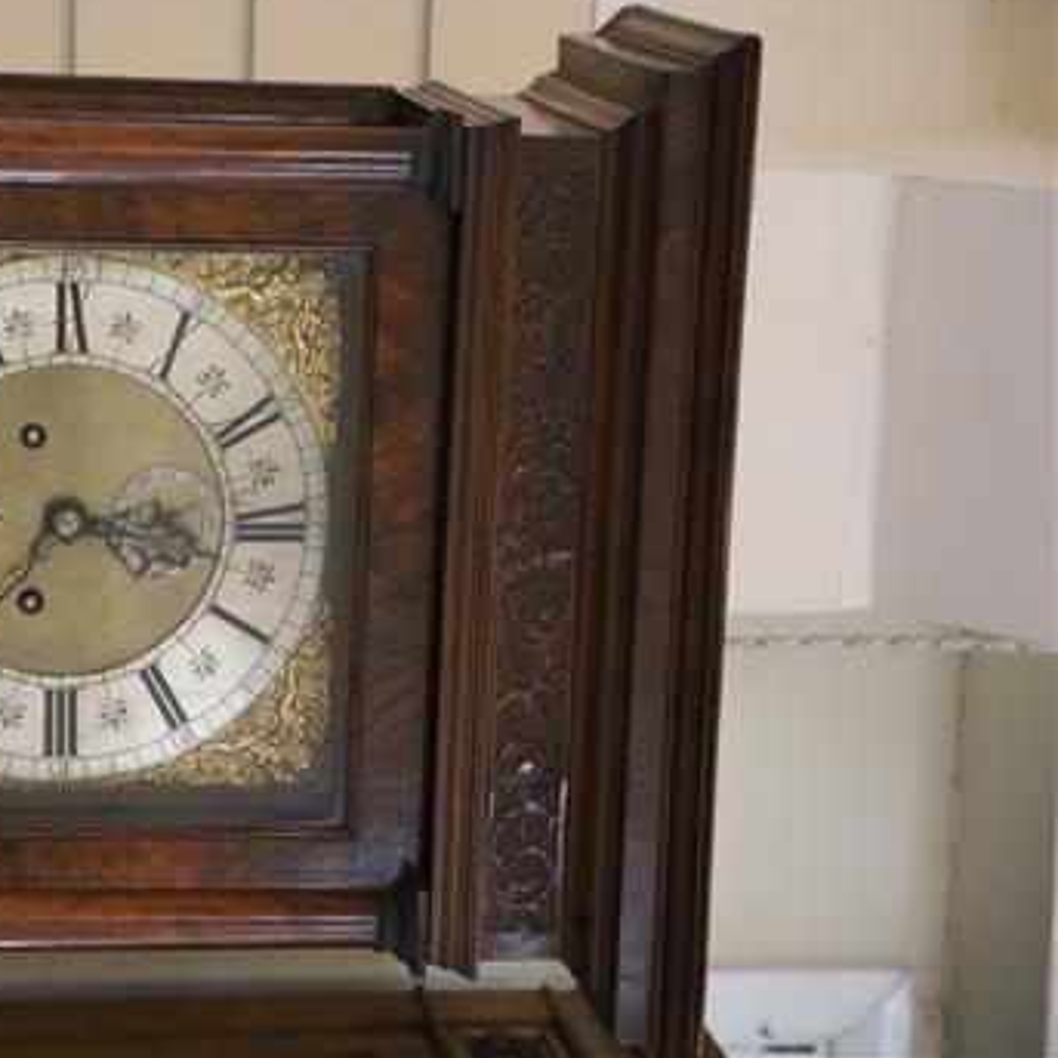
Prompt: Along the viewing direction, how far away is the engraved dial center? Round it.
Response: 1.6 meters

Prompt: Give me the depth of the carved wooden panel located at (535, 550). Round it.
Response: 1.6 meters

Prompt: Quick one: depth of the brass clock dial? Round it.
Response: 1.6 meters

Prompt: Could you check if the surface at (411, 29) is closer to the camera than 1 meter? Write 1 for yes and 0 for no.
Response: 0

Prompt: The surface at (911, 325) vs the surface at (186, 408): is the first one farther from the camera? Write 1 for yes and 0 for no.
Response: 1

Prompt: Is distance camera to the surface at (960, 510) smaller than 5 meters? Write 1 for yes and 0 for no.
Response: 1

